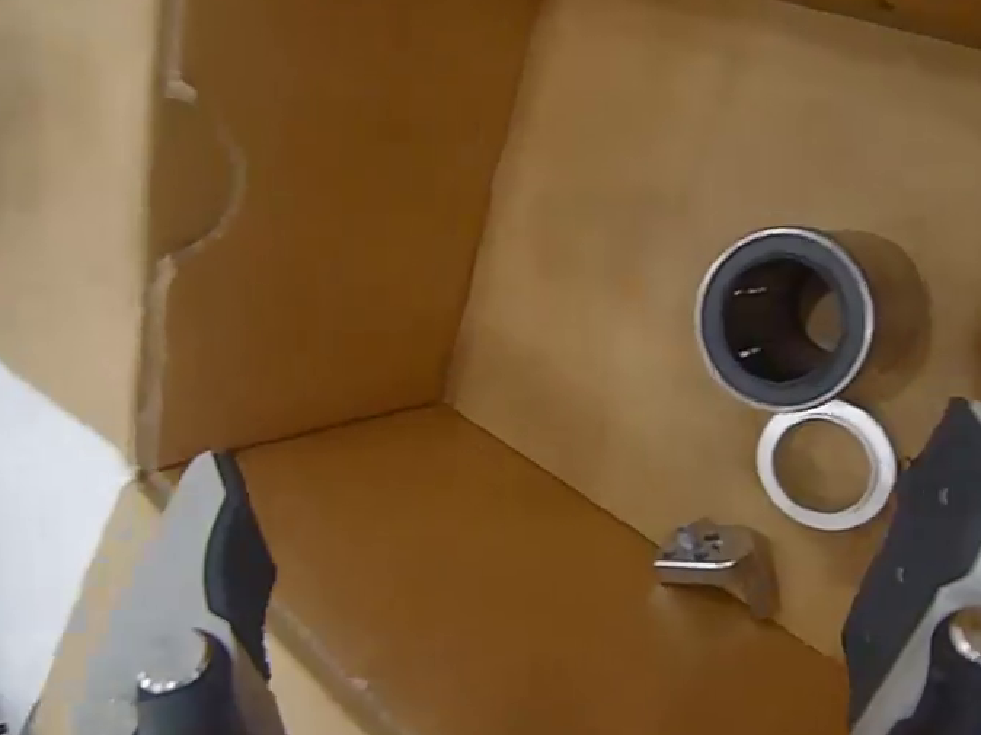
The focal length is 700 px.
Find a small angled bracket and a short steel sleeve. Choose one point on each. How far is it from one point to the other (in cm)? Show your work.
Small angled bracket: at (718, 563), depth: about 27.5 cm
Short steel sleeve: at (783, 322), depth: about 23.3 cm
Offset in the image plane: about 9.0 cm
Depth offset = 27.5 - 23.3 = 4.2 cm
Distance = sqrt(offset in the image plane^2 + depth offset^2) = sqrt(9.0^2 + 4.2^2) = 9.9 cm
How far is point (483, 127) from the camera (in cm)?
30.4
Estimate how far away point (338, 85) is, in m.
0.244
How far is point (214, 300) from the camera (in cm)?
24.8
